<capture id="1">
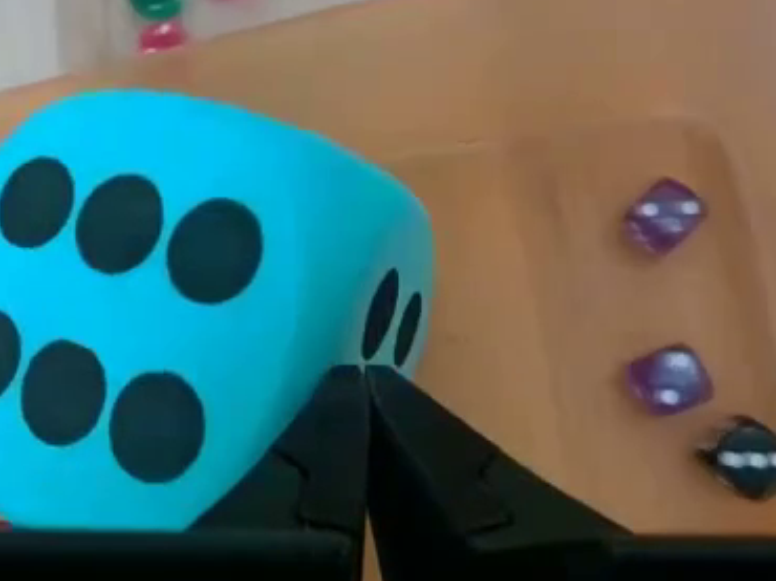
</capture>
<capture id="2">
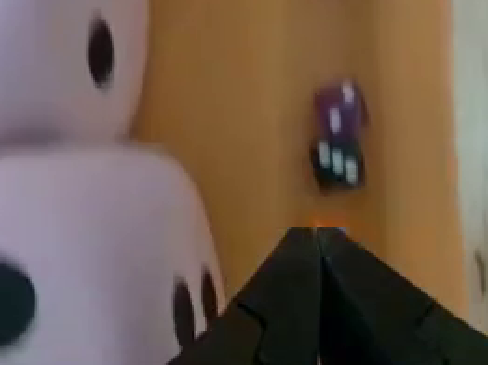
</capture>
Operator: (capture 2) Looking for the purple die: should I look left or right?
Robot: right
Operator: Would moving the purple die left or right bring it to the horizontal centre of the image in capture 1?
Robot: left
